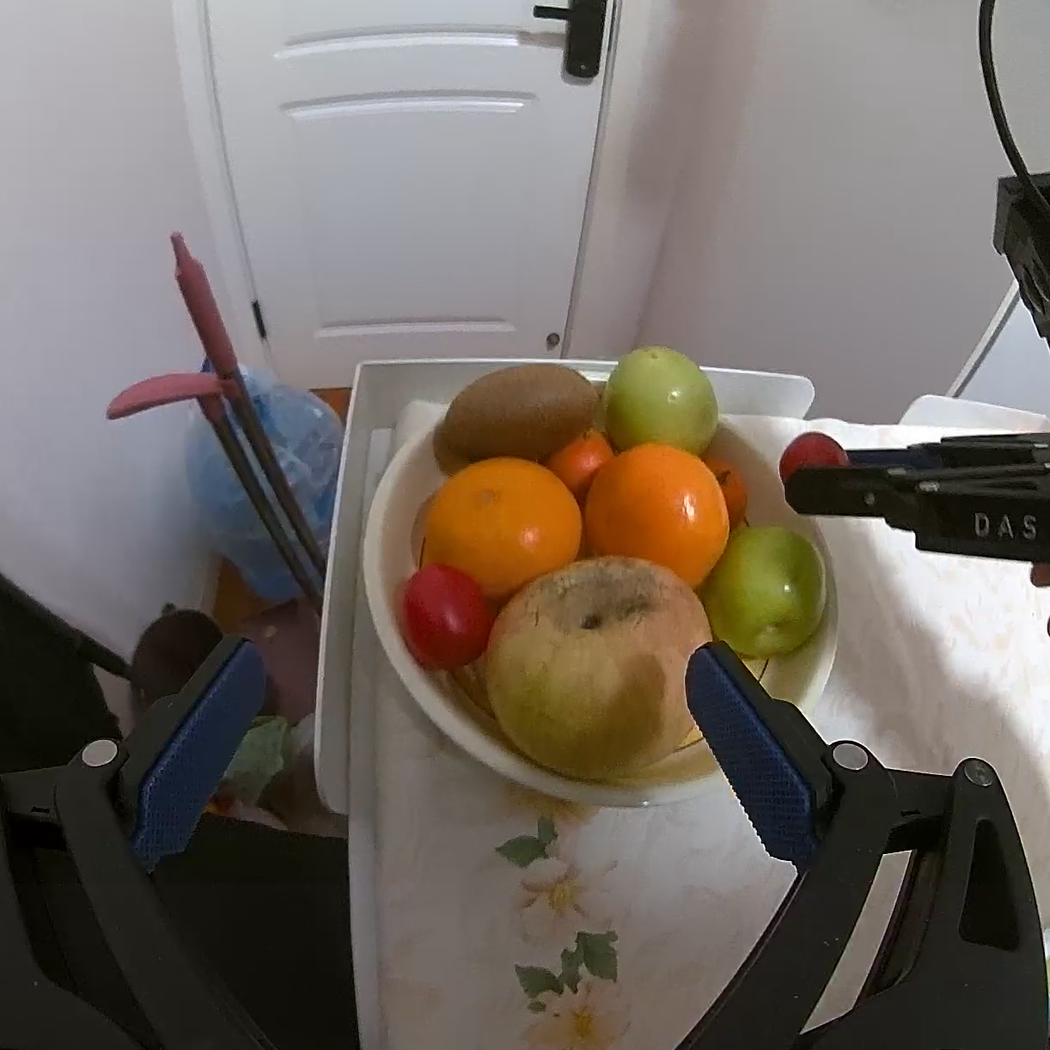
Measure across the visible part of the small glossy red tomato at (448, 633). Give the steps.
Actual size: about 3.4 cm
Endpoints: (448, 566), (448, 670)
Size in the image = 670 - 566 = 104 px
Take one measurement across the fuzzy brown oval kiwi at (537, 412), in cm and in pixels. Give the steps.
Actual size: about 6.6 cm
Endpoints: (438, 424), (600, 405)
Size in the image = sqrt((600 - 438)^2 + (424 - 405)^2) = 163 px
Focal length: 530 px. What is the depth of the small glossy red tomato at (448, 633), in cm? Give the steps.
Depth = focal length * actual size / size in the image = 530 * 3.4 / 104 = 17.3 cm
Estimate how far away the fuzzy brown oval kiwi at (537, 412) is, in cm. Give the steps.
Depth = focal length * actual size / size in the image = 530 * 6.6 / 163 = 21.5 cm
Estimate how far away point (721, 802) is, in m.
0.164
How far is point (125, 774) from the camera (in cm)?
6.0
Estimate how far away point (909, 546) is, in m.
0.239
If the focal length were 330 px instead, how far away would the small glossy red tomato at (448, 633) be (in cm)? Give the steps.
Depth = focal length * actual size / size in the image = 330 * 3.4 / 104 = 10.8 cm
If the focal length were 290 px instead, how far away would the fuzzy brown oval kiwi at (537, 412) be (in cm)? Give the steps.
Depth = focal length * actual size / size in the image = 290 * 6.6 / 163 = 11.7 cm
